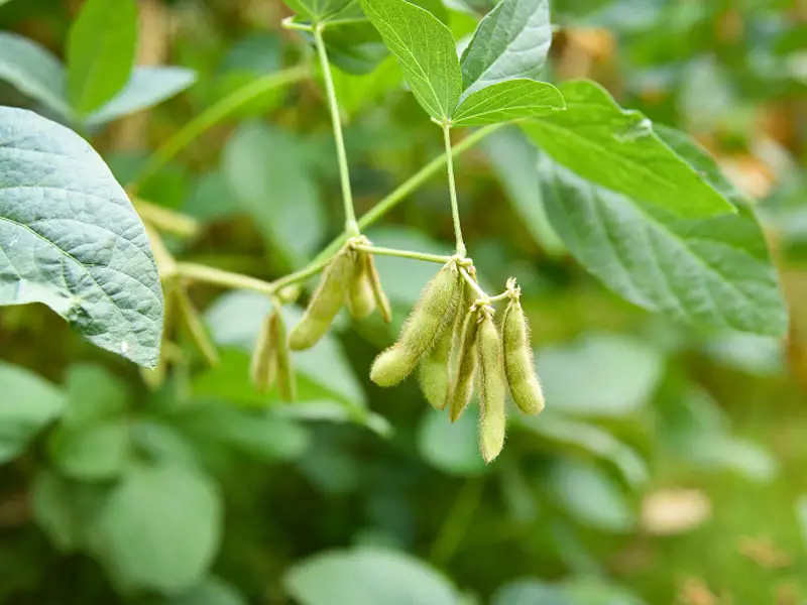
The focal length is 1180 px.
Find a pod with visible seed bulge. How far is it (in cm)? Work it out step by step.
Pixel: (490, 390)
Opposite edges: (488, 313), (492, 460)
Apparent size = sqrt((492 - 488)^2 + (460 - 313)^2) = 147 px
Actual size ≈ 4.3 cm
Distance from the camera = focal length * actual size / apparent size = 1180 * 4.3 / 147 = 34.5 cm
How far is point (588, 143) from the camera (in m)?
0.409
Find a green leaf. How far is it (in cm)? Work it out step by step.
Pixel: (670, 250)
Opposite edges: (543, 188), (785, 309)
Apparent size = sqrt((785 - 543)^2 + (309 - 188)^2) = 271 px
Actual size ≈ 10.2 cm
Distance from the camera = focal length * actual size / apparent size = 1180 * 10.2 / 271 = 44.4 cm
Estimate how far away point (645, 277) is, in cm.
44.6
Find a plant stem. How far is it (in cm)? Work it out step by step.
Pixel: (338, 134)
Opposite edges: (318, 25), (354, 235)
Apparent size = sqrt((354 - 318)^2 + (235 - 25)^2) = 213 px
Actual size ≈ 6.8 cm
Distance from the camera = focal length * actual size / apparent size = 1180 * 6.8 / 213 = 37.7 cm
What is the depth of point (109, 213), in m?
0.331
